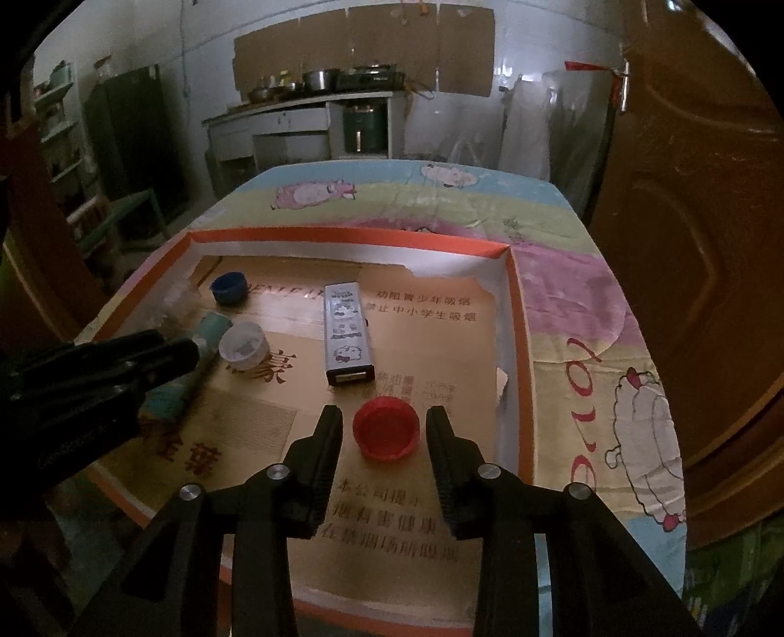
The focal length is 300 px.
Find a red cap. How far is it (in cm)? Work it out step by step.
Position in the image: (385, 423)
Edges: (386, 396), (386, 461)
Size in pixels = 461 - 396 = 65 px
True size ~ 3.0 cm
Distance = focal length * true size / size in pixels = 300 * 3.0 / 65 = 13.8 cm
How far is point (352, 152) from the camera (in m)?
1.452
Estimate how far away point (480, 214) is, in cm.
30.8
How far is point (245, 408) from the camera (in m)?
0.153
